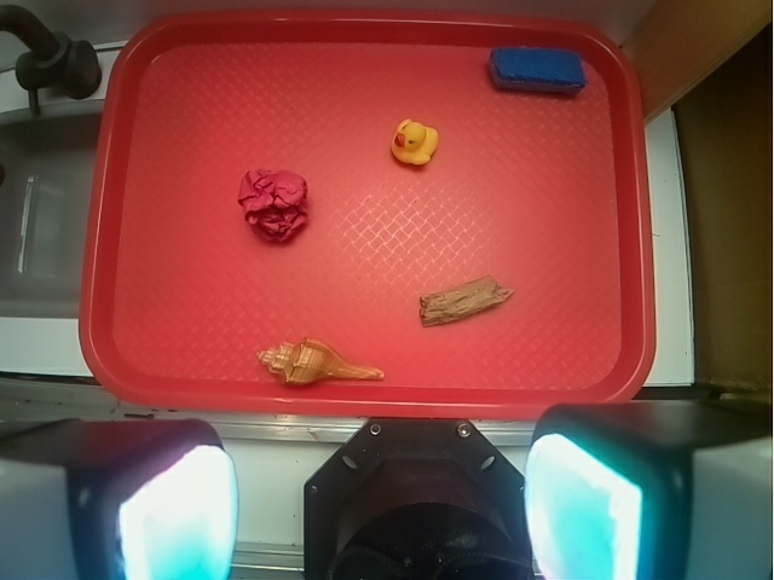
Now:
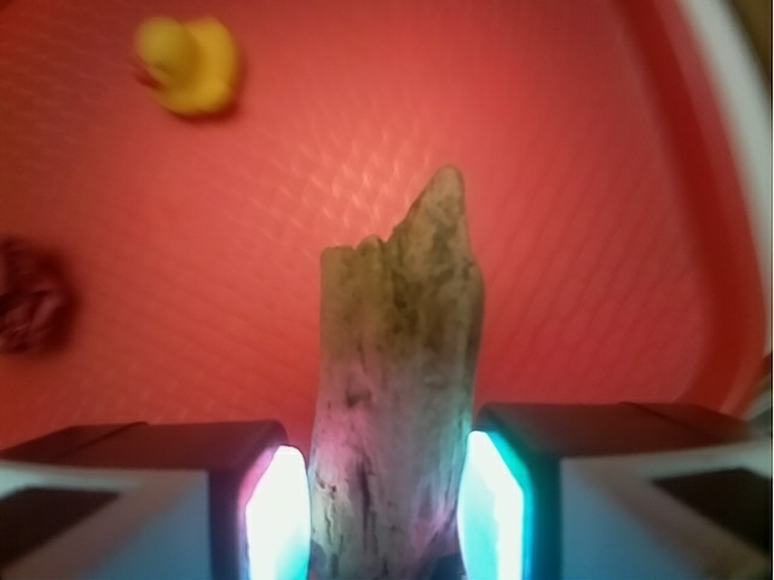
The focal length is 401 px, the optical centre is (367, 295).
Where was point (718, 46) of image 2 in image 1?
[662, 202]
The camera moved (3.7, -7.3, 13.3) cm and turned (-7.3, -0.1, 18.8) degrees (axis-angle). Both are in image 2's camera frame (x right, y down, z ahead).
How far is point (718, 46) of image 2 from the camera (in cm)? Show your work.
Match in image 1: (662, 202)
Lens distortion: too large to triangulate
Depth ~ 15.1 cm
